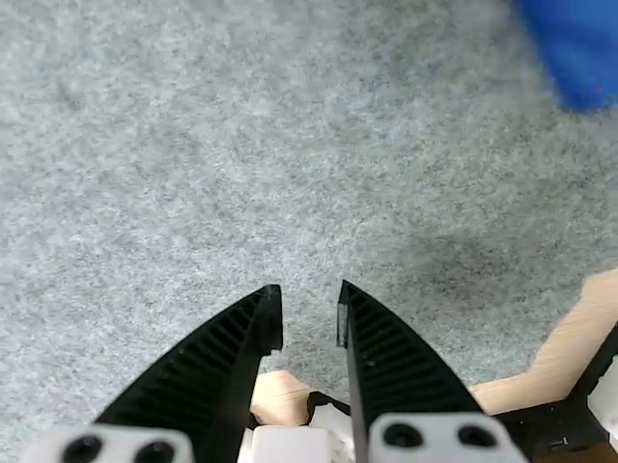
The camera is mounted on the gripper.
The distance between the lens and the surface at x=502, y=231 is 20.6 cm.
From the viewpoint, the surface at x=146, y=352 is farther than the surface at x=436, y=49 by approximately 6.6 cm.
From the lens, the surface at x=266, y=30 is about 17.2 cm away.
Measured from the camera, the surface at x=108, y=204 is 20.4 cm away.
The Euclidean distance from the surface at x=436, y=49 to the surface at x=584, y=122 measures 7.2 cm.
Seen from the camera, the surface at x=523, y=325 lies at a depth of 22.8 cm.
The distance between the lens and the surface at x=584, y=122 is 18.5 cm.
